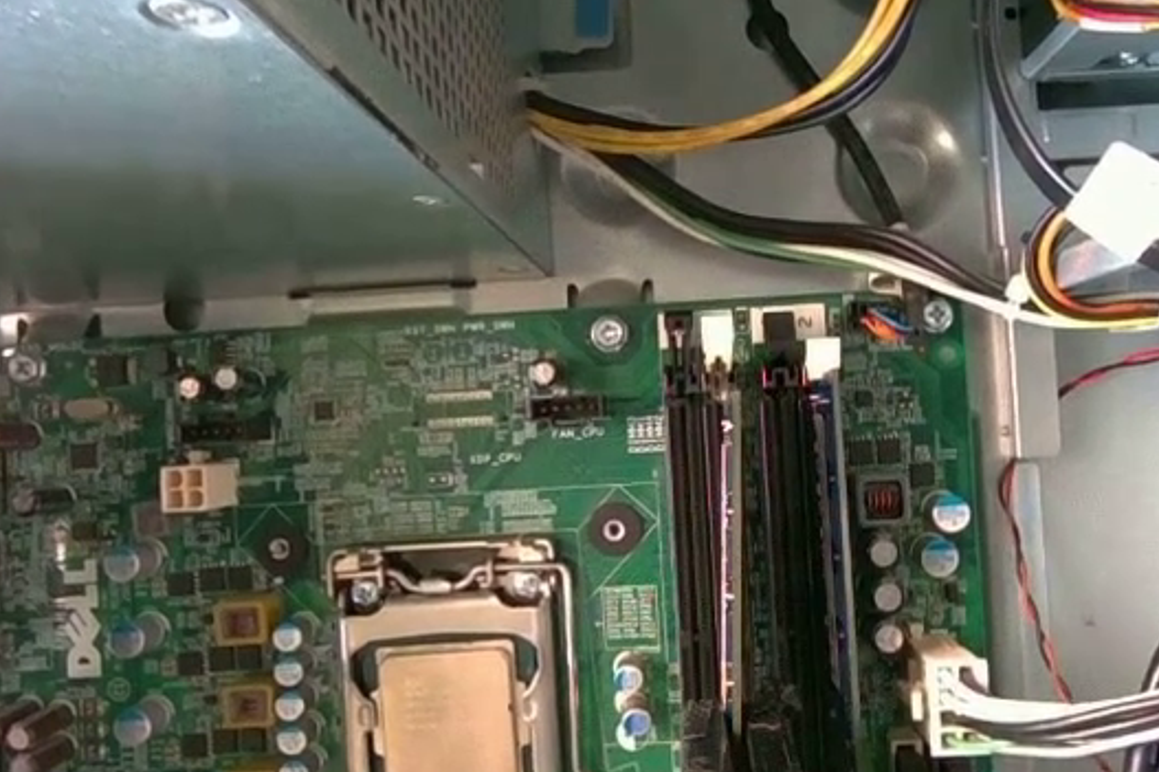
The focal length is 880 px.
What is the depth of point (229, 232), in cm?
14.1
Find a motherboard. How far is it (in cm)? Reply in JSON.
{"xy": [339, 586], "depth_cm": 19.2}
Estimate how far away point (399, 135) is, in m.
0.100
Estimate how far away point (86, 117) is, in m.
0.088
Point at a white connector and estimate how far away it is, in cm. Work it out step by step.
Position in the image: (940, 667)
Endpoints: (947, 636), (952, 754)
Size in pixels = sqrt((952 - 947)**2 + (754 - 636)**2) = 118 px
Real size ~ 2.3 cm
Depth = focal length * real size / size in pixels = 880 * 2.3 / 118 = 17.2 cm
